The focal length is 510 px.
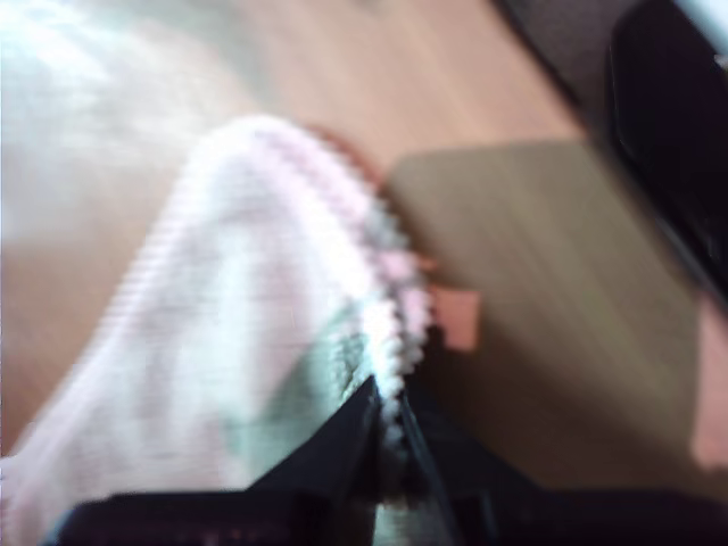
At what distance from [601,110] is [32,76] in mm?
251

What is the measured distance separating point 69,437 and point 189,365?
9.8 cm

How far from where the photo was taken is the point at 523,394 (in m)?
0.129

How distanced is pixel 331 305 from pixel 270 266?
0.027m

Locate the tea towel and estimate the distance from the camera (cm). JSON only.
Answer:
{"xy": [251, 296], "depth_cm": 16.5}

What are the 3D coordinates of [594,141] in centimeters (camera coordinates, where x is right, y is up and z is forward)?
(5.1, 3.1, 11.8)

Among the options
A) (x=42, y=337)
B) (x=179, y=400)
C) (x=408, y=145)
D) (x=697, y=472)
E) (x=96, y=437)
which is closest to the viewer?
(x=697, y=472)

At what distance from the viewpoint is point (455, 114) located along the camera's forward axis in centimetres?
13.3

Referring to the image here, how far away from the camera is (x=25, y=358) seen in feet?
0.874

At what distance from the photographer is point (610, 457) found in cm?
12.0

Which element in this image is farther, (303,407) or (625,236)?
(303,407)

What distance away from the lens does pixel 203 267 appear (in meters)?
0.178

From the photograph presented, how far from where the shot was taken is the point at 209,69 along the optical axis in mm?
178

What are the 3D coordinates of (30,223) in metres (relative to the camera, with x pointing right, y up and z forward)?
(-0.168, 0.027, 0.254)

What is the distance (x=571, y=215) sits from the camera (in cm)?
12.0

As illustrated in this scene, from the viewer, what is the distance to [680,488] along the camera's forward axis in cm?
11.3

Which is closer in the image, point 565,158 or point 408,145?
point 565,158

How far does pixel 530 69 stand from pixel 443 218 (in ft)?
0.134
